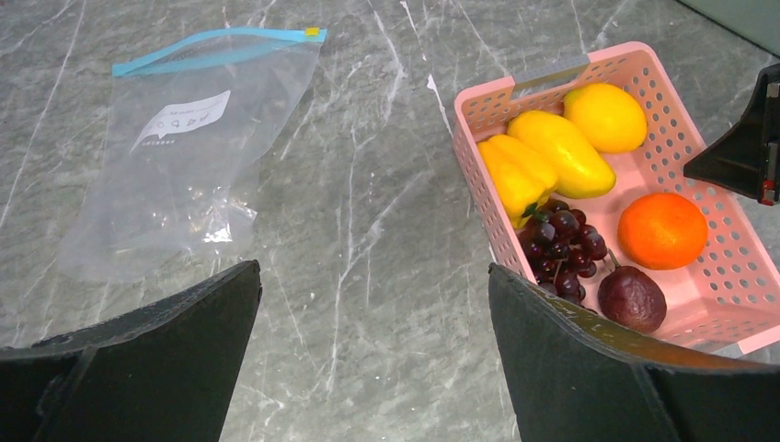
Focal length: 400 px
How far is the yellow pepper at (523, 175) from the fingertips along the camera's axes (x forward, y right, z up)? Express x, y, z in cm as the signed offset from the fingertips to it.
(22.4, 13.3, 6.3)
